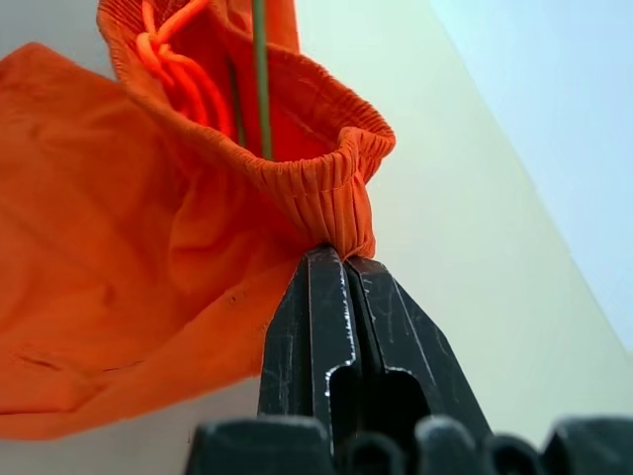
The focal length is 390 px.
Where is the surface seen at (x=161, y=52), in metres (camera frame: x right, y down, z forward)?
(-0.054, -0.067, 0.142)

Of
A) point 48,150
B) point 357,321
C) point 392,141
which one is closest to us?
point 357,321

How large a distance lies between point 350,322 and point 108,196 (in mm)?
185

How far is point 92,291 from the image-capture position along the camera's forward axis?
0.598 feet

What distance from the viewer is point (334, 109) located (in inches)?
4.76

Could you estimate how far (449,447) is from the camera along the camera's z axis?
0.169ft

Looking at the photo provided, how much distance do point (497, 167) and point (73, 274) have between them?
1.350 ft

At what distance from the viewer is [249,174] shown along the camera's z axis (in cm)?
9.3

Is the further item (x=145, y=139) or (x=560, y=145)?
(x=560, y=145)

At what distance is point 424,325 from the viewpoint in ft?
0.216

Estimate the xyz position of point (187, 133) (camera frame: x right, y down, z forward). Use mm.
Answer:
(-36, -30, 113)

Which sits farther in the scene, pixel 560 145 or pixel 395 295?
pixel 560 145

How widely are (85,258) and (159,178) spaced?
5.4 cm

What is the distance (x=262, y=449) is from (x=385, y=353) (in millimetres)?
24

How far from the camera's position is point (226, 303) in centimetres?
11.5

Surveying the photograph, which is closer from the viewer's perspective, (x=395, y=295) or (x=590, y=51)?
(x=395, y=295)

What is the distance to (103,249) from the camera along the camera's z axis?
19.3 centimetres

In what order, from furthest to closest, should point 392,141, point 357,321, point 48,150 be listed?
point 48,150
point 392,141
point 357,321

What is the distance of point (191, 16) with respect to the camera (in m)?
0.145

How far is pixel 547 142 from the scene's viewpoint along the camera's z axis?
452 mm

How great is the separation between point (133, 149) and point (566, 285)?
426mm

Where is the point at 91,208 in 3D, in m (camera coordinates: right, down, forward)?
(-0.114, -0.015, 0.202)

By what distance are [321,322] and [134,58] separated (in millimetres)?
129
